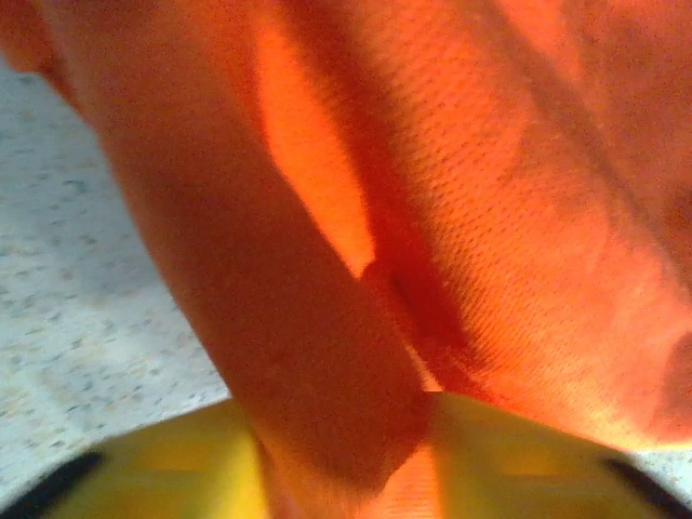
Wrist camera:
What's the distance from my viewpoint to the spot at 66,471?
6.1 centimeters
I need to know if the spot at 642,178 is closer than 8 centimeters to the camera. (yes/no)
no
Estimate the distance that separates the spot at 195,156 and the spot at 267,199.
1.8 centimeters
